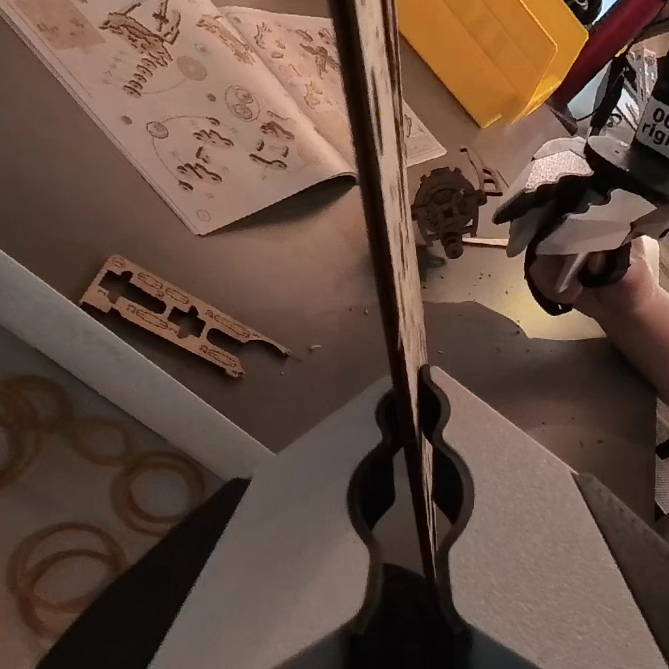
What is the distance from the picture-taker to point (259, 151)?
33.5cm

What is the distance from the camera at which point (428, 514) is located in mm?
128

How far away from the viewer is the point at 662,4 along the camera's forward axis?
87.3 cm

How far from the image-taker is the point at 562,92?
0.987 metres

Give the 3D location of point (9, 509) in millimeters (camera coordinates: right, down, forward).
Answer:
(-96, 55, 177)

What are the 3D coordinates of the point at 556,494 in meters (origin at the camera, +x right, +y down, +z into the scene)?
(0.037, 0.027, 0.083)

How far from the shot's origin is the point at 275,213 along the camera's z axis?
33.1 cm

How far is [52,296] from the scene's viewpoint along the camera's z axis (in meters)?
0.192

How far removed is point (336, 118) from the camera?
1.392ft

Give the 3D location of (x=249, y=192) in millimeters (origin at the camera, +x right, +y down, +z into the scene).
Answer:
(-41, -70, 318)

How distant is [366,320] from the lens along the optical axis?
1.056ft

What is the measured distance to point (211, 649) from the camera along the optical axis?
0.066m
